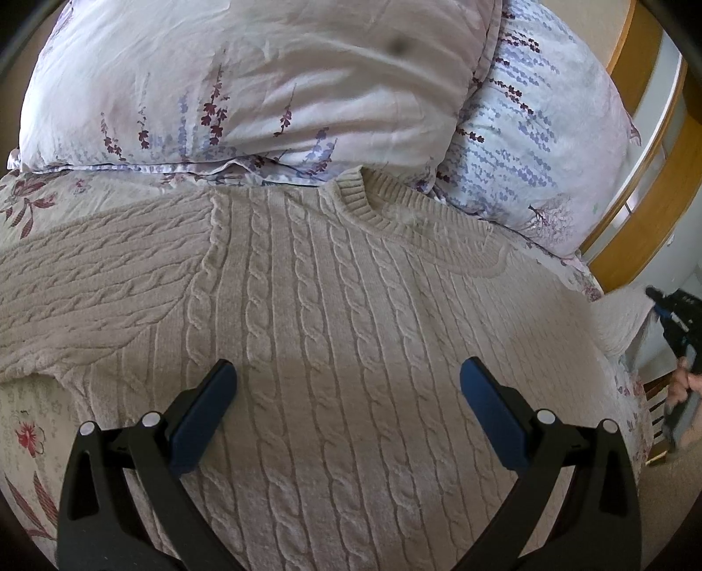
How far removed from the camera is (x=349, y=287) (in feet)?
0.562

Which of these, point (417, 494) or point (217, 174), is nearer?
point (417, 494)

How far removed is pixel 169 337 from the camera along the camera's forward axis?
0.104 meters

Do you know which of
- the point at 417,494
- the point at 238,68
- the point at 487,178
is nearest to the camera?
the point at 417,494

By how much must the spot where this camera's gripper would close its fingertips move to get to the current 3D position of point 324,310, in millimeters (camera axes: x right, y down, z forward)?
(-14, -22, 22)

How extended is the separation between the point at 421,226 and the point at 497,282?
97 millimetres

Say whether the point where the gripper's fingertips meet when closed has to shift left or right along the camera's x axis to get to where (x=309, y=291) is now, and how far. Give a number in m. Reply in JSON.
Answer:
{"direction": "left", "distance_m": 0.023}

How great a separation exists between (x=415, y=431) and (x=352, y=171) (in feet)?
0.665

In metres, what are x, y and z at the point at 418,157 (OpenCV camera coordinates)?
(0.067, -0.126, 0.233)

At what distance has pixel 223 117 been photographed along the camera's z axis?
16.0cm

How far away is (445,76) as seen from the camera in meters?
0.198

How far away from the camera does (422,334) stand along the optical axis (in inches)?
6.49

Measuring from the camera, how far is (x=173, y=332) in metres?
0.107

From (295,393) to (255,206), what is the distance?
5.35 inches

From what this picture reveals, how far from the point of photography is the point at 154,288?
0.119 meters

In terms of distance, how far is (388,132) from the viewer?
20.8cm

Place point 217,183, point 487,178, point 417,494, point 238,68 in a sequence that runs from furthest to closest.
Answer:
point 487,178, point 217,183, point 238,68, point 417,494

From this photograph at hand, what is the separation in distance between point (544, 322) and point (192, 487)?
1.065ft

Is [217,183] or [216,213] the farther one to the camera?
[217,183]

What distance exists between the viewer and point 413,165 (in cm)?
23.6

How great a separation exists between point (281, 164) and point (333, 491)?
0.817 feet

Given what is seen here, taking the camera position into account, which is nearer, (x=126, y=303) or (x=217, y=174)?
(x=126, y=303)

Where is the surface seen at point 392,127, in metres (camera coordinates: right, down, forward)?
(0.038, -0.141, 0.206)

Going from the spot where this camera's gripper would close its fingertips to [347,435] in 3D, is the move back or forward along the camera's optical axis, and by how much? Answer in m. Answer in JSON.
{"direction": "back", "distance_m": 0.019}

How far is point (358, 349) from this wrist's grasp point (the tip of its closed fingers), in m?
0.015

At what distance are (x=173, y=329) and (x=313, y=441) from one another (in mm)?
83

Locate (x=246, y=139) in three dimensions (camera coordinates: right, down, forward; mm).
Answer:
(-83, -120, 184)
